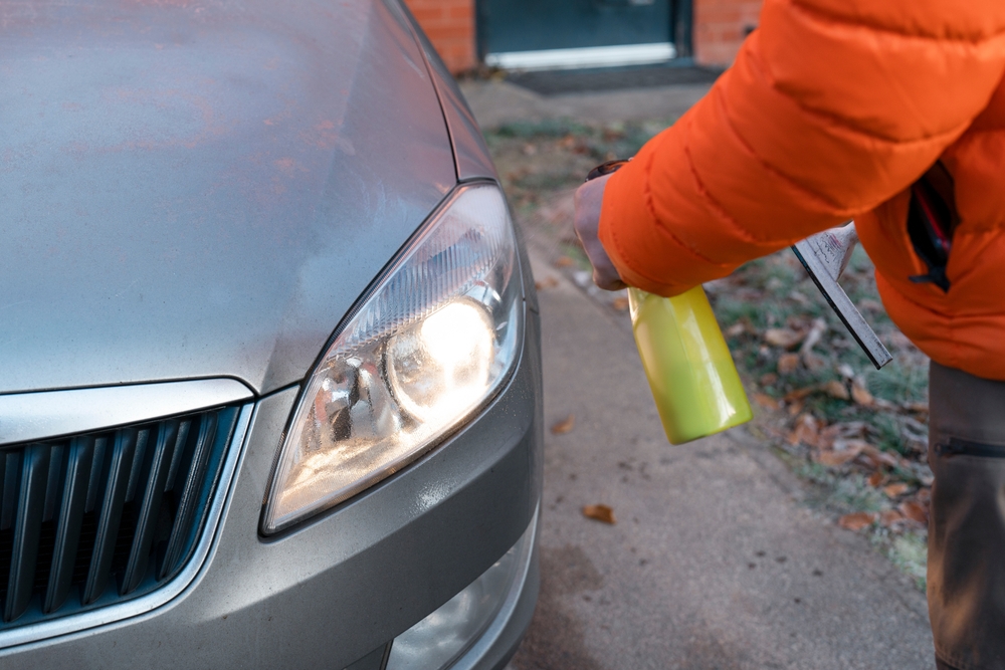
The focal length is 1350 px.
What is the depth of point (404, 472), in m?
1.32
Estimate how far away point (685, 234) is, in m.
1.14
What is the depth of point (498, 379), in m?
1.41
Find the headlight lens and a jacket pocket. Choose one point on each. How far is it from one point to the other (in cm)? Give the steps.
Headlight lens: at (405, 359), depth ≈ 136.3 cm
Jacket pocket: at (933, 224), depth ≈ 115.5 cm
Offset in the image plane ≈ 48.3 cm
Depth offset = 136.3 − 115.5 = 20.8 cm
Straight-line distance = √(offset in the image plane² + depth offset²) = √(48.3² + 20.8²) = 52.6 cm
